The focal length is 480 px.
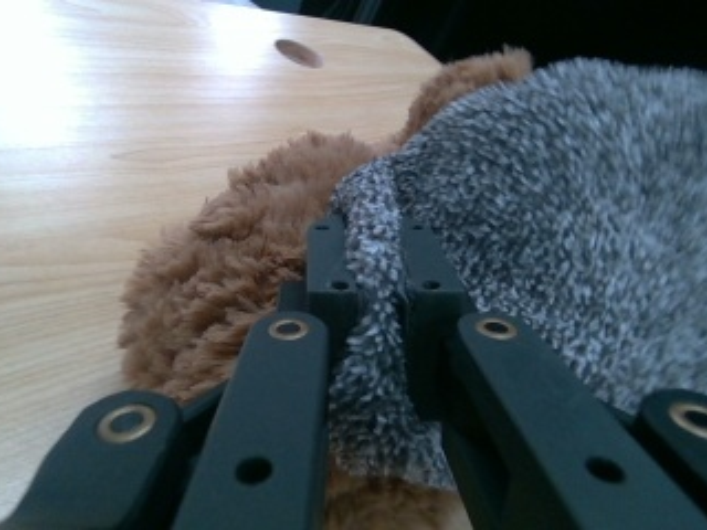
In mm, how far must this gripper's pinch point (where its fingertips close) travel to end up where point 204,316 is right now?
53

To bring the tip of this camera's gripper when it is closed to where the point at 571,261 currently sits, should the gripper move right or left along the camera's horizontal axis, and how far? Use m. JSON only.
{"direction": "right", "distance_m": 0.045}

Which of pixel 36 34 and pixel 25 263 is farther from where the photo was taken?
pixel 36 34

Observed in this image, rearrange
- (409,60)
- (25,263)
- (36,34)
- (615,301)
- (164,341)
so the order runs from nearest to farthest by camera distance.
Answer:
(615,301) < (164,341) < (25,263) < (36,34) < (409,60)

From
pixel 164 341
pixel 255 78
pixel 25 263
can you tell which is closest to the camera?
pixel 164 341

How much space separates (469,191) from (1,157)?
221 mm

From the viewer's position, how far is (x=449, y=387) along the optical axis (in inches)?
3.29

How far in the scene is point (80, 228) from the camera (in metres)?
0.21

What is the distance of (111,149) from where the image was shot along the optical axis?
255 mm

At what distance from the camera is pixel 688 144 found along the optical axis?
0.412 feet

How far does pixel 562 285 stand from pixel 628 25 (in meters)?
1.40

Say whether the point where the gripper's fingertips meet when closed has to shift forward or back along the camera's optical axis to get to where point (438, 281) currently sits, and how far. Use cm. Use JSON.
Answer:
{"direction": "back", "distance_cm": 2.7}

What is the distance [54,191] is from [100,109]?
0.258 ft

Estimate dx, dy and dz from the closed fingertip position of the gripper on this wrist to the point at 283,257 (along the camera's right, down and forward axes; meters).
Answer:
(-0.024, -0.010, 0.020)

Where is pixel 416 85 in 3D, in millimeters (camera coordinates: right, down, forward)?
(70, -201, 537)

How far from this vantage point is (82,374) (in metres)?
0.17

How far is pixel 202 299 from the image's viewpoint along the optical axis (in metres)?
0.14

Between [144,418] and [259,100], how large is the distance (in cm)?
33.6

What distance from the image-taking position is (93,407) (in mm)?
61

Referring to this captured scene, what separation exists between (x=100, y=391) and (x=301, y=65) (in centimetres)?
35.9

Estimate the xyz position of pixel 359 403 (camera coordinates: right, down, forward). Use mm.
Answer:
(1, 24, 84)

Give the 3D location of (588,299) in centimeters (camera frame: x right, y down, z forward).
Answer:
(5.4, 0.8, 11.2)

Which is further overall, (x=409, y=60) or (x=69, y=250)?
(x=409, y=60)

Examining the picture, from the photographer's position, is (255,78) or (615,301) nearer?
(615,301)

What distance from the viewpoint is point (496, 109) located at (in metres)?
0.12

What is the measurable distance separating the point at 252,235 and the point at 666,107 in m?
0.12

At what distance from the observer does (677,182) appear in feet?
0.40
